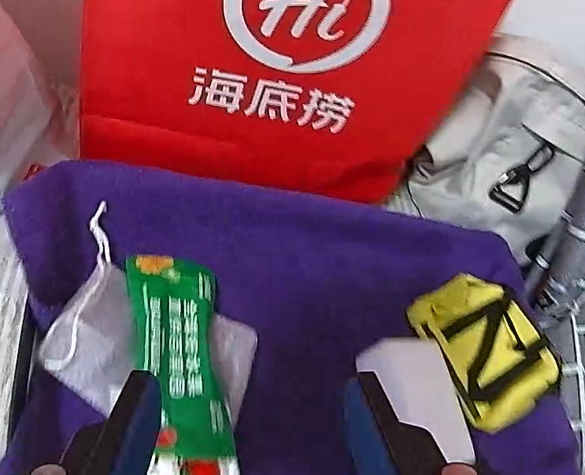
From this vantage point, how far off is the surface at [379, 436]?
3.5in

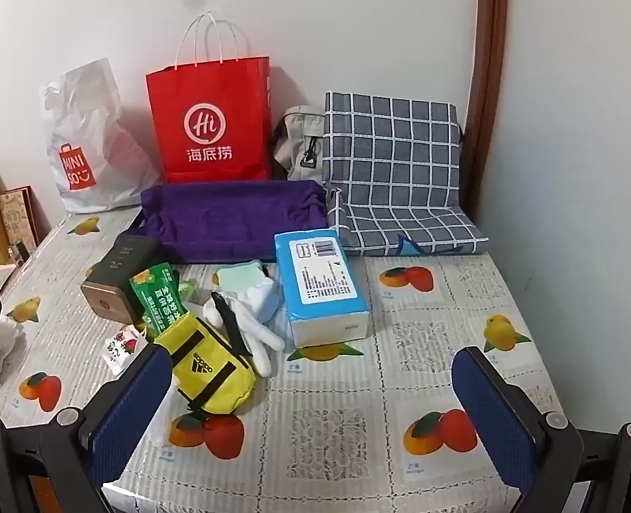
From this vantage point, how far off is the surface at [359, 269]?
19.4in

